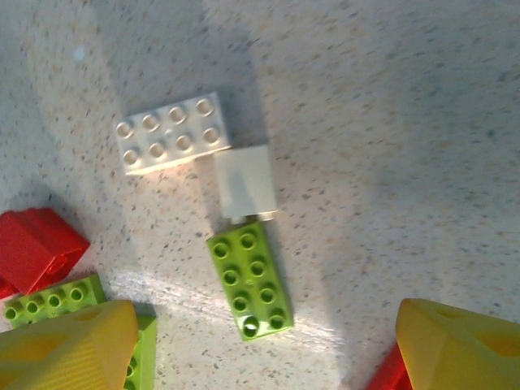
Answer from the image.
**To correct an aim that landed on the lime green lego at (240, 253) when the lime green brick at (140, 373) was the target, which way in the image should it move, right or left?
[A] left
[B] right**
[A]

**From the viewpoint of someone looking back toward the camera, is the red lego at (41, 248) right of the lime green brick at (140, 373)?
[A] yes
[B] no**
[A]

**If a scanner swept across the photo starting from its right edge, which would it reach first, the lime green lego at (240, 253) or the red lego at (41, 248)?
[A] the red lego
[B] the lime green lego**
[B]

